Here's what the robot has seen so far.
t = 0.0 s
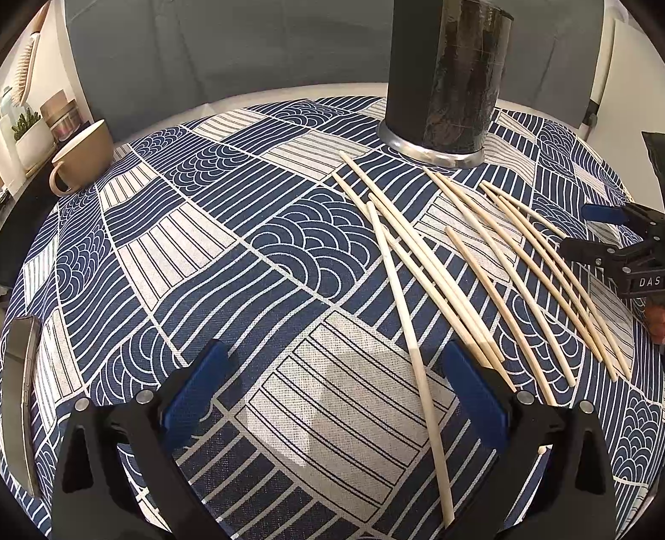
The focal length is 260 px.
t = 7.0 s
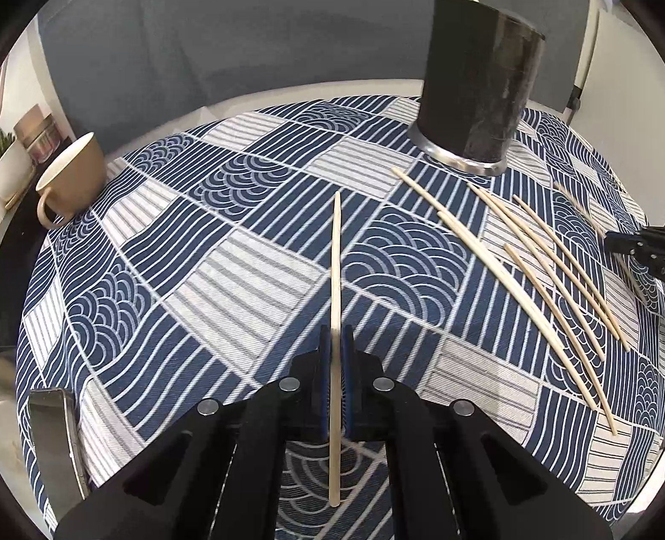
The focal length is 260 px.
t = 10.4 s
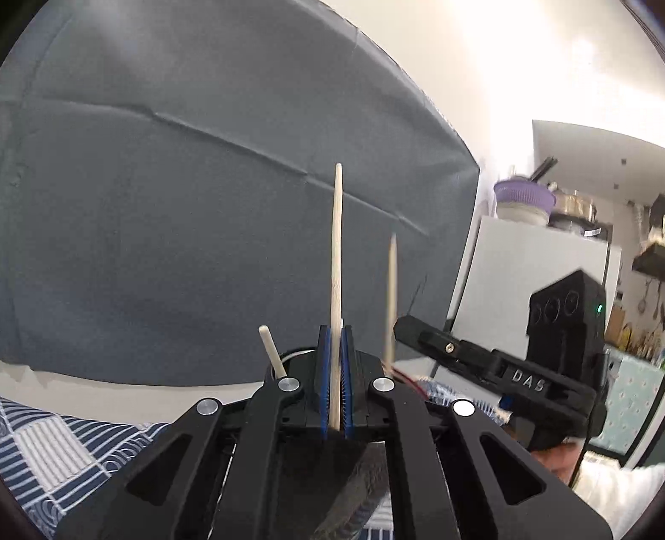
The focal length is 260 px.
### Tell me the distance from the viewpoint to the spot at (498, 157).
Close to 0.812 m.

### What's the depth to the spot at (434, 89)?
Approximately 0.463 m.

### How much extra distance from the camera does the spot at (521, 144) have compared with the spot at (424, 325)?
The gap is 0.905 m.

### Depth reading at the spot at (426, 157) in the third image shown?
The spot at (426, 157) in the third image shown sits about 0.492 m away.

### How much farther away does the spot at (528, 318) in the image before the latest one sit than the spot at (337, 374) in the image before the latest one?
0.026 m more distance.

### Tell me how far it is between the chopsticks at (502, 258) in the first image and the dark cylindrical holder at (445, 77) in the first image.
Around 0.147 m.

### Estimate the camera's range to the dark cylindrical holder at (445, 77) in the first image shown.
0.151 m from the camera.

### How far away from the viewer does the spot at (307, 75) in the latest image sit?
About 0.282 m.

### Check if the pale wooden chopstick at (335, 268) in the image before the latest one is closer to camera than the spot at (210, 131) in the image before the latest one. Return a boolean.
True

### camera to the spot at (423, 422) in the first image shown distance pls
Somewhere near 0.095 m.

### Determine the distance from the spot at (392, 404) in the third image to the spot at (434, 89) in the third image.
Roughly 0.638 m.

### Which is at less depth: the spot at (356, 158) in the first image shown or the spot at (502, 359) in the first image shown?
Pretty sure it's the spot at (502, 359) in the first image shown.

